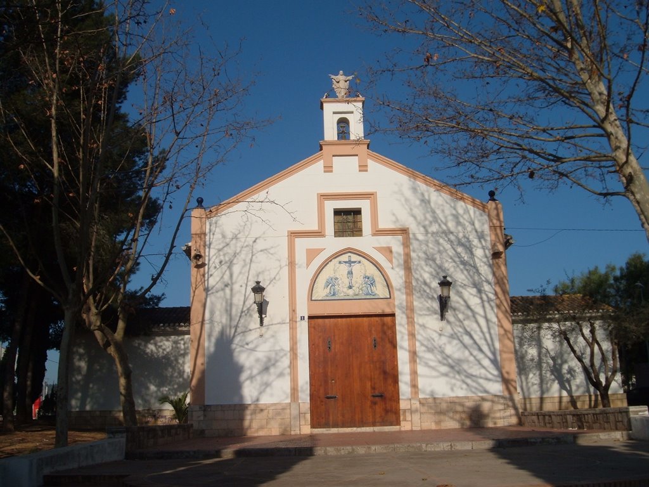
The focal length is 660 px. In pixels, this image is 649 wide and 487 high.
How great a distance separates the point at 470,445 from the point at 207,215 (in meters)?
8.74

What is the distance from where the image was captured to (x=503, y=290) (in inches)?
658

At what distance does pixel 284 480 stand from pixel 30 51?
8022 millimetres

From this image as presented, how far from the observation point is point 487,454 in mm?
11008

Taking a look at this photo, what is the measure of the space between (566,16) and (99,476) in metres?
8.98

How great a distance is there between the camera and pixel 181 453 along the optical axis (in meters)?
12.2

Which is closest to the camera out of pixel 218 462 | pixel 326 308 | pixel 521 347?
pixel 218 462

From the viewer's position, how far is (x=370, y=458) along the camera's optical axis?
35.5 ft

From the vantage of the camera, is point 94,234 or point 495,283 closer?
point 94,234

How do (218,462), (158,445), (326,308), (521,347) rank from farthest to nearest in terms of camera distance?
(521,347)
(326,308)
(158,445)
(218,462)

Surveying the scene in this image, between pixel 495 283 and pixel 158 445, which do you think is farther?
pixel 495 283

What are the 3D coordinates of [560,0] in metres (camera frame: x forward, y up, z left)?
(9.09, 3.35, -3.27)

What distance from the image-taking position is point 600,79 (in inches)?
357

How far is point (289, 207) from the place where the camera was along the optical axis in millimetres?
17188

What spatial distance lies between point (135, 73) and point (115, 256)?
11.9 feet

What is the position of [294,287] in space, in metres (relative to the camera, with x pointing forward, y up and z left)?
(16.59, -1.11, 0.76)

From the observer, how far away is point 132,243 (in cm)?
1389

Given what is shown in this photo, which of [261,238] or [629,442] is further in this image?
[261,238]

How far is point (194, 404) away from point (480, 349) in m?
7.20

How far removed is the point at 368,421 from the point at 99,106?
9462mm

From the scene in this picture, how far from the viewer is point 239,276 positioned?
1680 centimetres

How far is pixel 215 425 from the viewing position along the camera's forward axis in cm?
1594

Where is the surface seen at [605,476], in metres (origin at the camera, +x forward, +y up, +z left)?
(7.91, -2.81, -3.39)
